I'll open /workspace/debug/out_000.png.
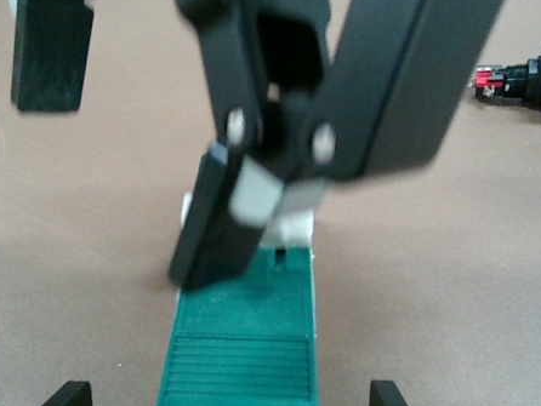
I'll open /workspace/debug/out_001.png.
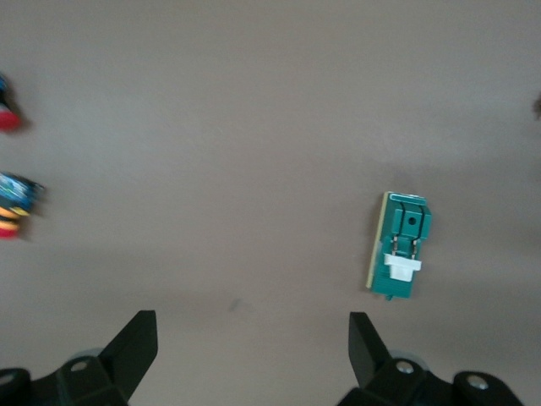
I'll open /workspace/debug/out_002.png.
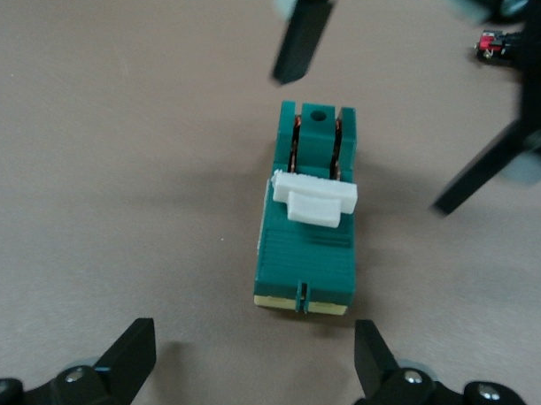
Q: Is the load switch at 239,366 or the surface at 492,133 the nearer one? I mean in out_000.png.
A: Between the load switch at 239,366 and the surface at 492,133, the one that comes first in depth is the load switch at 239,366.
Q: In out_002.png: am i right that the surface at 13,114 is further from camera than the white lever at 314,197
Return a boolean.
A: true
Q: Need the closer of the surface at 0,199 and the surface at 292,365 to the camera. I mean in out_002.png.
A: Comparing how far the surface at 0,199 and the surface at 292,365 are from the camera, the nearer is the surface at 292,365.
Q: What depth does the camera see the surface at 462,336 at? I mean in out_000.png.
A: The surface at 462,336 lies at roughly 17.3 centimeters from the camera.
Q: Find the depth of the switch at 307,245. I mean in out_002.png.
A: The switch at 307,245 lies at roughly 15.4 centimeters from the camera.
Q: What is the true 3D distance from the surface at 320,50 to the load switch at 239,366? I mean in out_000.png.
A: The distance of the surface at 320,50 from the load switch at 239,366 is about 9.3 centimeters.
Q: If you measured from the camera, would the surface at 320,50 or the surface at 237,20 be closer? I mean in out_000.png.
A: Depth-wise, of the surface at 320,50 and the surface at 237,20, the nearer is the surface at 237,20.
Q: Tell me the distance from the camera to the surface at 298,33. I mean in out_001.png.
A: The surface at 298,33 lies at roughly 40.6 centimeters from the camera.
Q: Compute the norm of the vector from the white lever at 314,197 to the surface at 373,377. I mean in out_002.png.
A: distance from the white lever at 314,197 to the surface at 373,377 is roughly 7.5 centimeters
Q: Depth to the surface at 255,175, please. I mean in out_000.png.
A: Along the camera's viewing axis, the surface at 255,175 is 11.6 centimeters out.
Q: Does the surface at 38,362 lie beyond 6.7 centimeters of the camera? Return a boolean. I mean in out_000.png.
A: true
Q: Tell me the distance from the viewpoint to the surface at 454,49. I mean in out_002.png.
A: Judging by eye, the surface at 454,49 is 32.0 centimeters from the camera.
